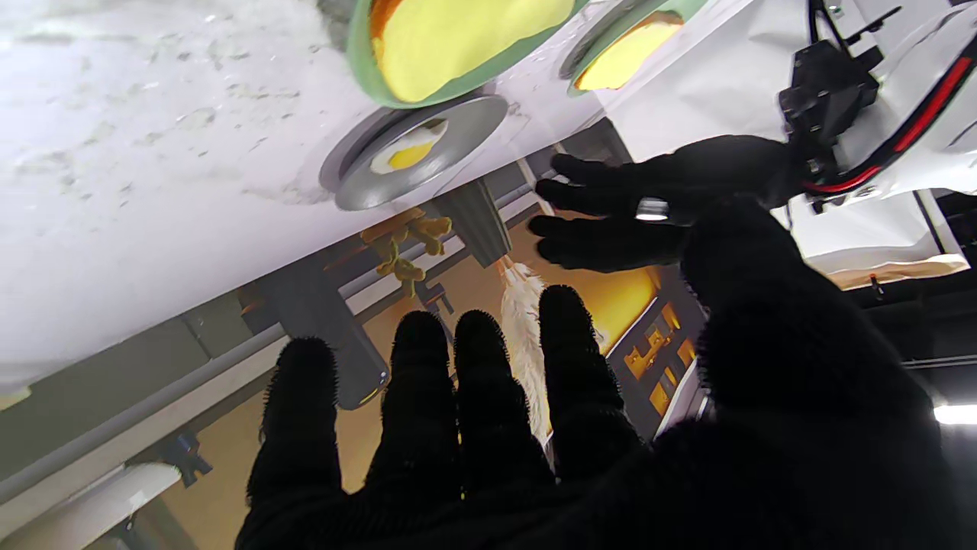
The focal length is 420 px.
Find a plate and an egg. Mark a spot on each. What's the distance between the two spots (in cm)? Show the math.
Plate: at (357, 180), depth: about 34.1 cm
Egg: at (408, 150), depth: about 36.2 cm
Gap across the image: about 4.9 cm
Depth gap = 36.2 - 34.1 = 2.1 cm
Distance = sqrt(gap across the image^2 + depth gap^2) = sqrt(4.9^2 + 2.1^2) = 5.3 cm
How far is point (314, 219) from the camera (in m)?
0.430
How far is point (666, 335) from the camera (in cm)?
116.2
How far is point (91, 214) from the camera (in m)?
0.209
